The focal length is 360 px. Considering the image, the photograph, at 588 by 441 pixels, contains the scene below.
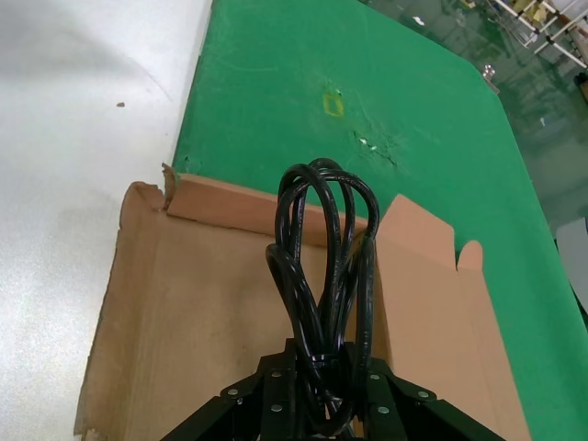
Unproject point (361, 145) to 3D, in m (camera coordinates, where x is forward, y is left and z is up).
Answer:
(0.464, -0.084, 0.099)

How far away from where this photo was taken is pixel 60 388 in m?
0.224

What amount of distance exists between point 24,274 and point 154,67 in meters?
0.238

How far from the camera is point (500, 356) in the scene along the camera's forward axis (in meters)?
0.411

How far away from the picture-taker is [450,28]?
10.277ft

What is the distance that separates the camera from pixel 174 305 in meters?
0.270

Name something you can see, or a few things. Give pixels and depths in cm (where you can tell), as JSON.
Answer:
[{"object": "cable", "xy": [322, 248]}, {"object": "empty box", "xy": [202, 322], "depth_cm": 27.5}]

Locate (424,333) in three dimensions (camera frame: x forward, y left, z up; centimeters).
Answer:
(33.4, -11.9, -10.4)

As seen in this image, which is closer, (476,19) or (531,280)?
(531,280)

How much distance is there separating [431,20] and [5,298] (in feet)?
11.742

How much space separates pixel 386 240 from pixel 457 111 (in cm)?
41.5

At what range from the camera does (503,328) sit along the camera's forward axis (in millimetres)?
441

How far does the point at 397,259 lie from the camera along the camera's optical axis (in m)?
0.343

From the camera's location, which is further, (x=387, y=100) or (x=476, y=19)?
(x=476, y=19)

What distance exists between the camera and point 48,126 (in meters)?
0.293

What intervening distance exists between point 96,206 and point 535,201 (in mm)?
664

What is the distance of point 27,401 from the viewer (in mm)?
214

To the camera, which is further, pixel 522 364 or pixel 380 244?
pixel 522 364
